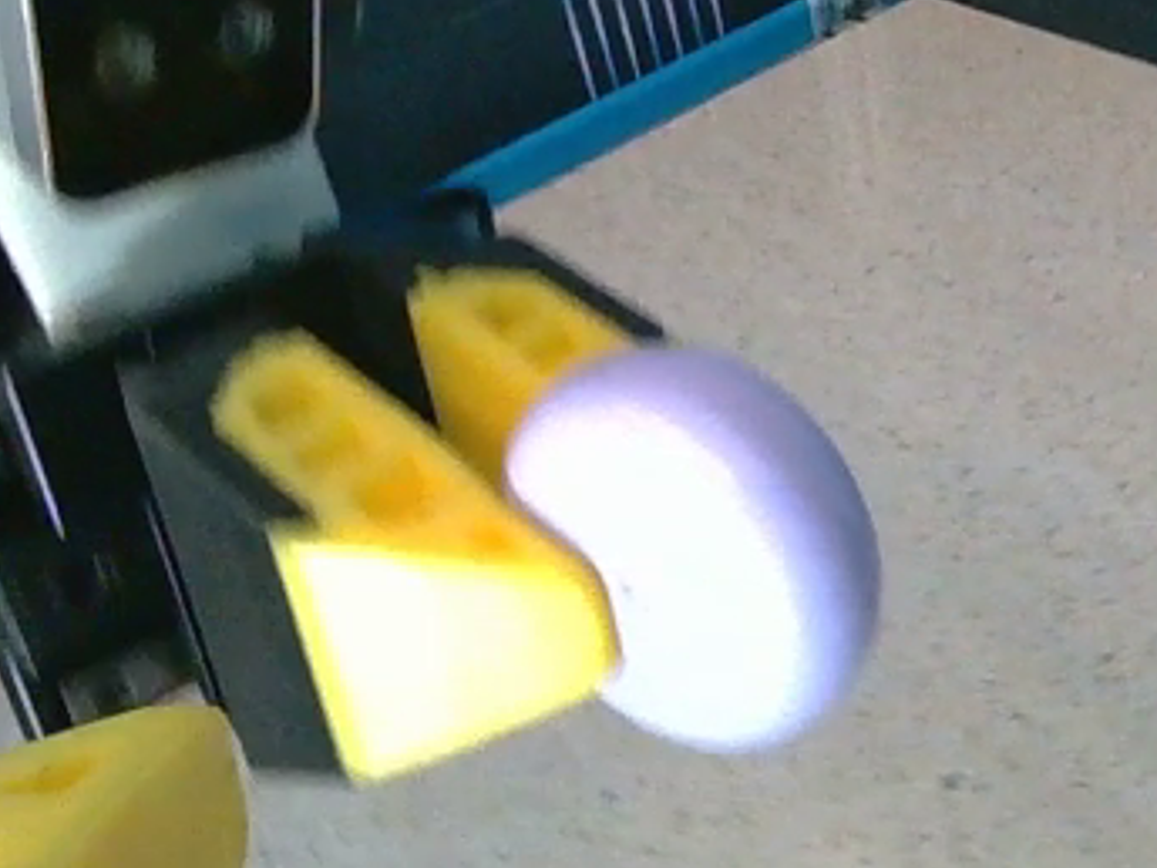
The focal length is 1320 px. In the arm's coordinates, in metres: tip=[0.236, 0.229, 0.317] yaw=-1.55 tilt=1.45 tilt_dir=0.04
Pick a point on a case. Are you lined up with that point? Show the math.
Case: pixel (707, 539)
Spot straight below the gripper: below the image
Error right in the image ≈ -0.004 m
Error up in the image ≈ 0.045 m
Image right, in the arm's axes = (cos(yaw), sin(yaw)) = (cos(-1.55), sin(-1.55)) = (0.021, -1.000)
Image up, in the arm's axes = (-sin(yaw), cos(yaw)) = (1.000, 0.021)
Move = error right × image right + error up × image up = -0.004 × (0.021, -1.000) + 0.045 × (1.000, 0.021) = (0.045, 0.005) m
Target = tip + move = (0.236, 0.229) + (0.045, 0.005) = (0.281, 0.234) m
Length of the move = √(0.045² + 0.005²) = 0.045 m
Lined up (within 0.02 m)? 0.045 ≥ 0.02, so no
